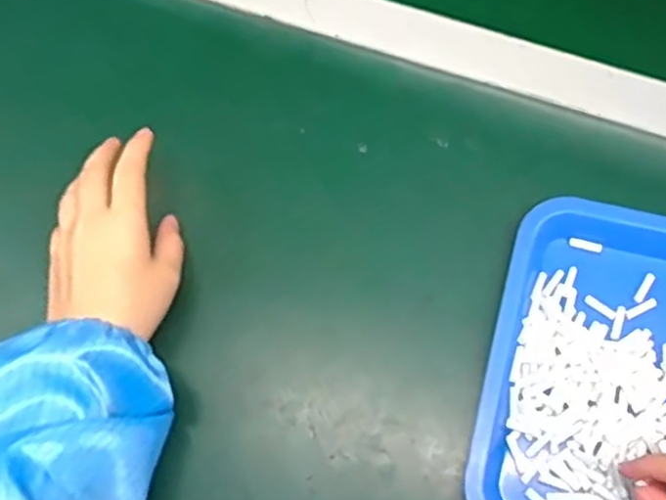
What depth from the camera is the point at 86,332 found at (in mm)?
426

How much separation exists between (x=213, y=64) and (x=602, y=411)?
15.07 inches

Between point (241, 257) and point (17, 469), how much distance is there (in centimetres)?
19.5

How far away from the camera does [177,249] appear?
1.656 feet

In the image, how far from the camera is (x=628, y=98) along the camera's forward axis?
1.751 ft

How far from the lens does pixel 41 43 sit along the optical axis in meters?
0.594

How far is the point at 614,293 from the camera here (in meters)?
0.468

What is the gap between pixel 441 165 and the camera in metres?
0.537

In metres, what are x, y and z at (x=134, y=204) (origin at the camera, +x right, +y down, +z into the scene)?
(-0.118, -0.029, 0.483)

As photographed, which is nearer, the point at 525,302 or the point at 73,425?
the point at 73,425

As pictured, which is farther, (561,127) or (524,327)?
(561,127)

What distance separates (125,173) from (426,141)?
0.682 feet

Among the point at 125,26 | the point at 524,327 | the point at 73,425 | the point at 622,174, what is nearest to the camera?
the point at 73,425

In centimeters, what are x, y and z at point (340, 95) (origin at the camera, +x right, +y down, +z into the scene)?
(0.9, -12.1, 56.5)

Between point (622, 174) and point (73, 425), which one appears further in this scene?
point (622, 174)

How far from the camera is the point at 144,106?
1.879 ft

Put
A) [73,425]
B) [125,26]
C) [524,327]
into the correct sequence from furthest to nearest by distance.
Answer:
[125,26], [524,327], [73,425]

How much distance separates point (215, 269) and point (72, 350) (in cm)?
12.9

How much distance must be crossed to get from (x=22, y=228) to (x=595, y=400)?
417mm

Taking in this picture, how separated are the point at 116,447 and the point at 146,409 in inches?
0.97

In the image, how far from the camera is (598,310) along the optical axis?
46.3cm

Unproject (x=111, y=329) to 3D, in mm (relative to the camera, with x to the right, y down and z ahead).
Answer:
(-118, 43, 439)

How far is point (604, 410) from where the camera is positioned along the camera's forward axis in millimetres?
431
